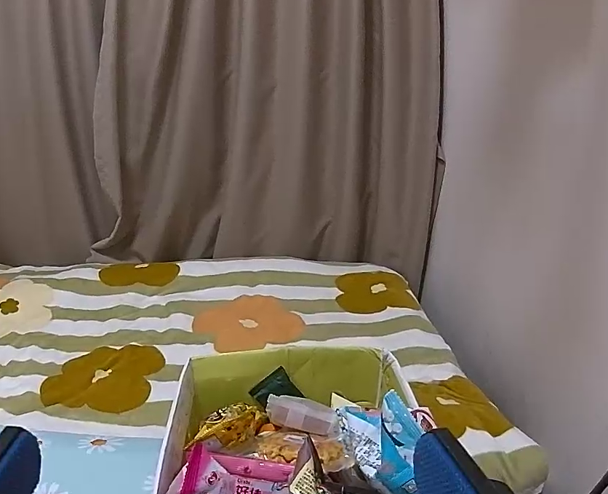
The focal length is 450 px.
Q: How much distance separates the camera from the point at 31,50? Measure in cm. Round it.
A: 119
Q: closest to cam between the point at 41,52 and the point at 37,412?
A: point at 37,412
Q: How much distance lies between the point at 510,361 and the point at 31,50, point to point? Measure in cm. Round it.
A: 176
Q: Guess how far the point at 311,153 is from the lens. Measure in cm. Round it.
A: 151
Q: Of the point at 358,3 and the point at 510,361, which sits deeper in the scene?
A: point at 358,3
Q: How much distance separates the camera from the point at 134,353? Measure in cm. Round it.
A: 97
